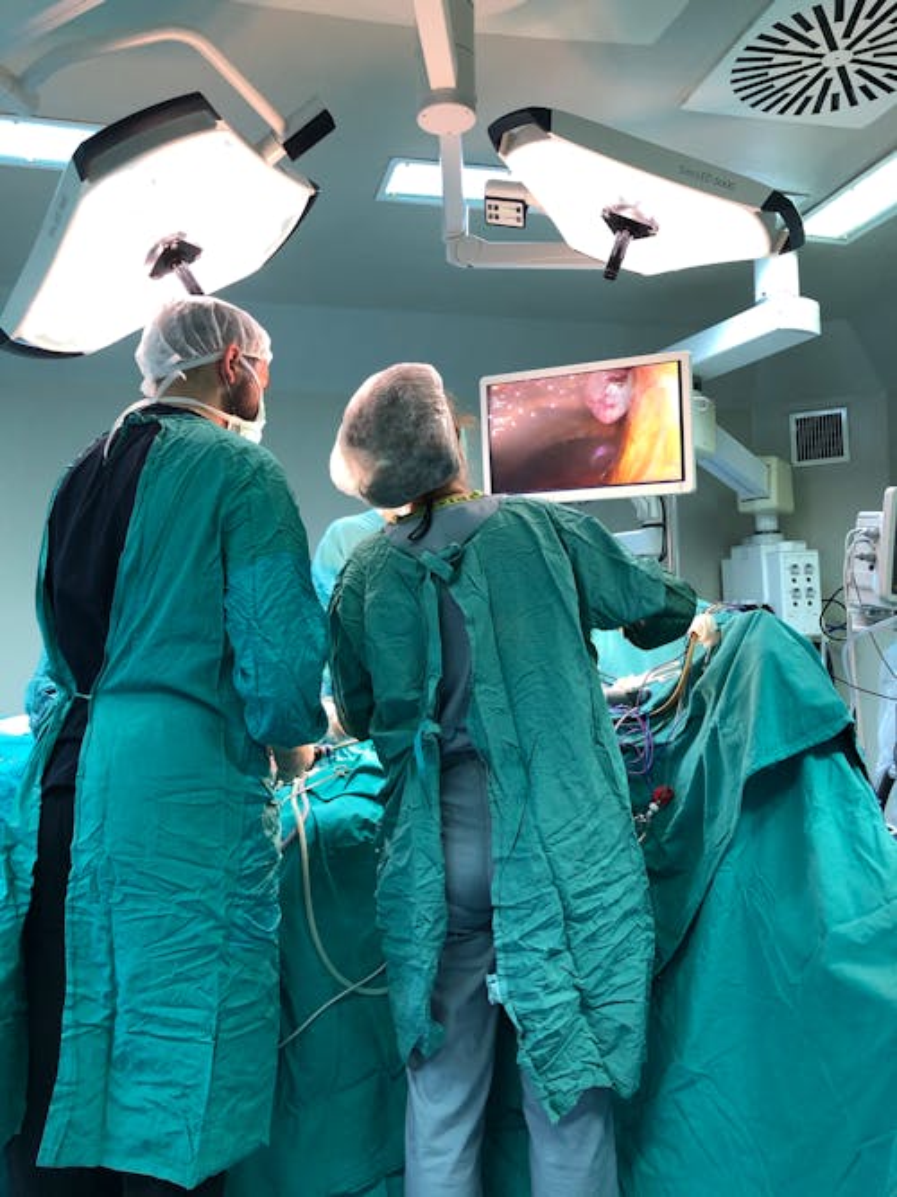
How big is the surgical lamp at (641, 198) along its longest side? 0.68m
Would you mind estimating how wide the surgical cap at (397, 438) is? 0.23m
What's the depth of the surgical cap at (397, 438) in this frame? 2.36m
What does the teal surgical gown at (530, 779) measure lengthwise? 1.04m
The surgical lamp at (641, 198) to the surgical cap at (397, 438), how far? 0.80m
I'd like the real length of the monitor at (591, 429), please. 0.63m
